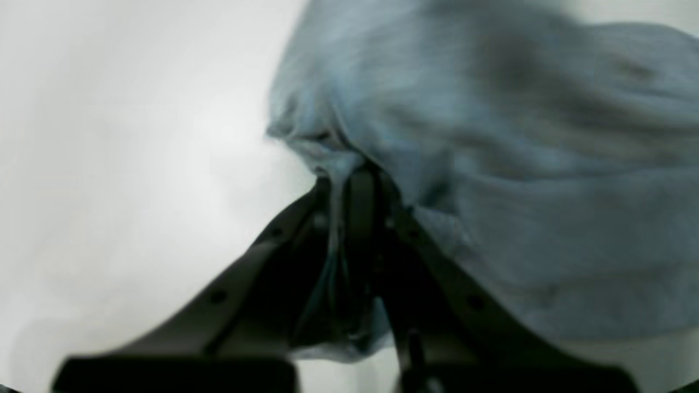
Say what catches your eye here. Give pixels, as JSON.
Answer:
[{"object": "T-shirt", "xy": [519, 163]}]

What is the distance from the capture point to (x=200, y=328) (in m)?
0.054
